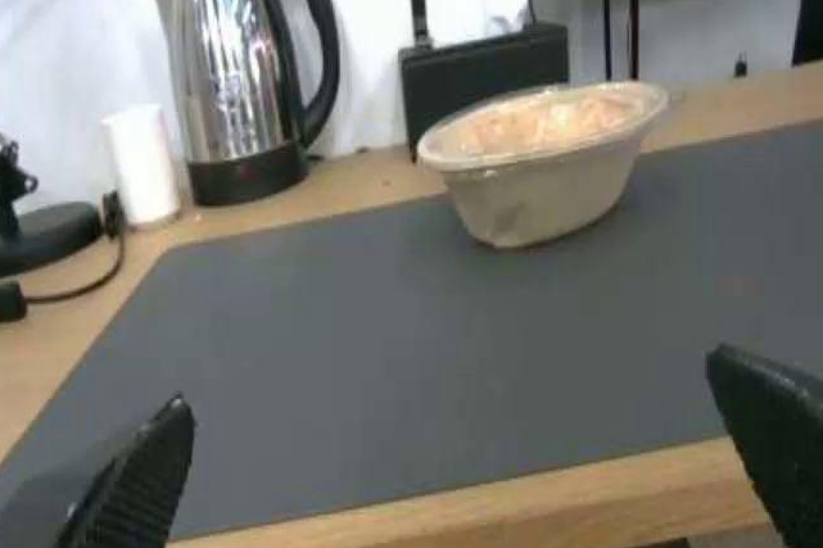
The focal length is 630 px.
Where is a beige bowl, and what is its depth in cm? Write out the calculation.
Location: (543, 159)
Edges: (449, 195), (659, 120)
Span in the image = √((659 − 449)² + (195 − 120)²) = 223 px
Real span ≈ 15.7 cm
Distance from the camera = focal length × real span / span in the image = 630 × 15.7 / 223 = 44.4 cm
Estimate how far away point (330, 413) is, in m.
0.33
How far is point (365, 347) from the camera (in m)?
0.39
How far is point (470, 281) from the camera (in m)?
0.45
